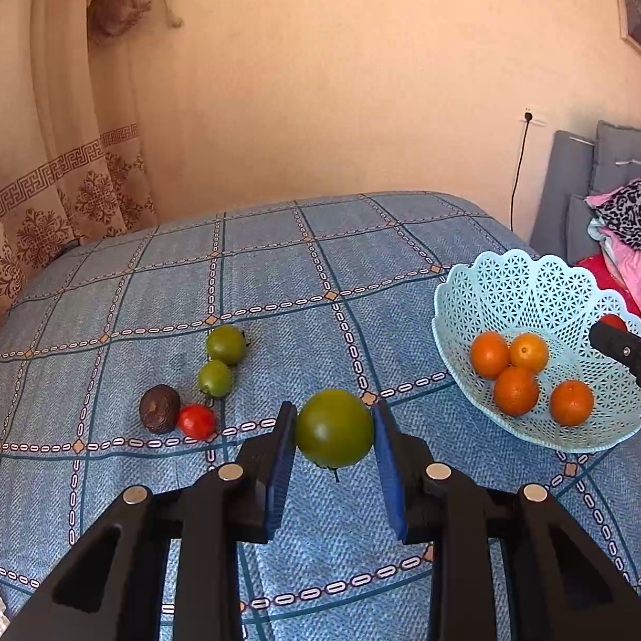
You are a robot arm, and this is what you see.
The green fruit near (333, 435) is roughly 0.03 m across.
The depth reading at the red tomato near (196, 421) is 0.21 m.
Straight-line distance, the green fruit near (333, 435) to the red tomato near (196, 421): 0.15 m.
